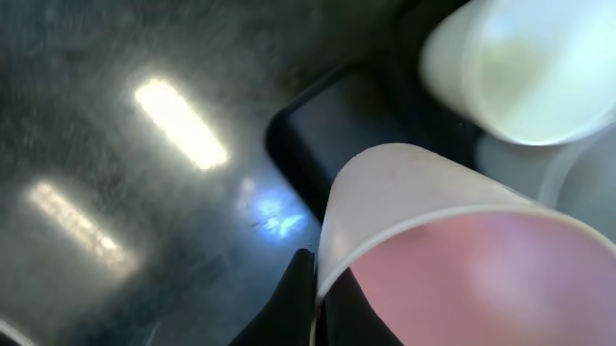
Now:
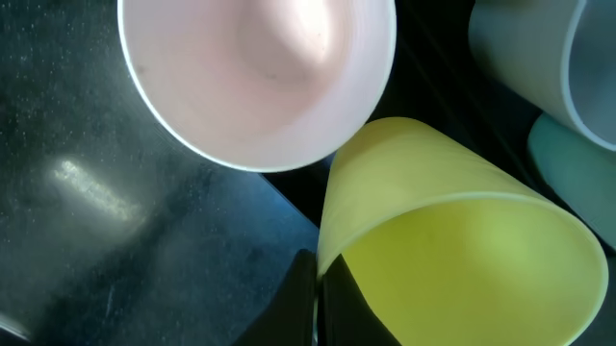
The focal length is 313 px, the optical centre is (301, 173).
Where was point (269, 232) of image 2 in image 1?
hidden
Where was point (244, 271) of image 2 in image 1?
hidden
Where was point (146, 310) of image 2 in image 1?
out of view
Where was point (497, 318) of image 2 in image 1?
out of view
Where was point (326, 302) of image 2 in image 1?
on the gripper
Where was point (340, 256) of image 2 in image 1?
on the gripper
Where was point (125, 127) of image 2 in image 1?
[207, 193]
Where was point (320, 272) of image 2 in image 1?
on the gripper
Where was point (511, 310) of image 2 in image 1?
out of view
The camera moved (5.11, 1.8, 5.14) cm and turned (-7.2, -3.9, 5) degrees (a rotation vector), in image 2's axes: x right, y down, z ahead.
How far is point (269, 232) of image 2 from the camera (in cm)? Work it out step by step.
Same point in image 1: hidden, so can't triangulate
Estimated depth: about 21.2 cm
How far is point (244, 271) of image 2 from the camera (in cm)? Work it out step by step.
Same point in image 1: hidden, so can't triangulate
Estimated depth: about 22.5 cm
